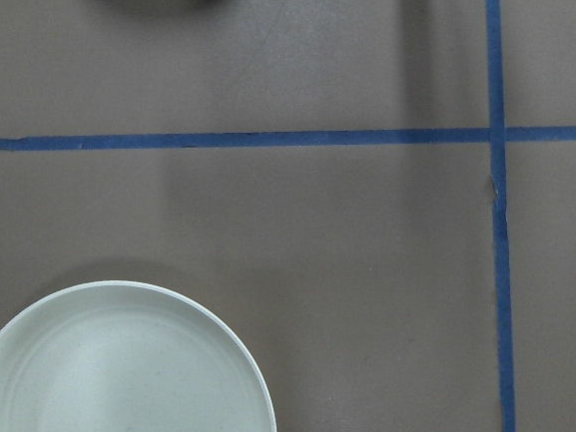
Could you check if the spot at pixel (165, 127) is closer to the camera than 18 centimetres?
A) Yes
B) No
B
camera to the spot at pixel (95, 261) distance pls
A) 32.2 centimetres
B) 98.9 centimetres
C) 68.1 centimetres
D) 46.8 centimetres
A
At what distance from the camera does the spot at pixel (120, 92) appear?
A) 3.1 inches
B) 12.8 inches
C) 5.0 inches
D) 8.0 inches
B
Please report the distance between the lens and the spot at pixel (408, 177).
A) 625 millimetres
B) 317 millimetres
B
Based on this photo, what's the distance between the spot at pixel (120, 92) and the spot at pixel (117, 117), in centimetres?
1.8 centimetres.
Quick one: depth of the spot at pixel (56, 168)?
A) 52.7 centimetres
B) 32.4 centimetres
B
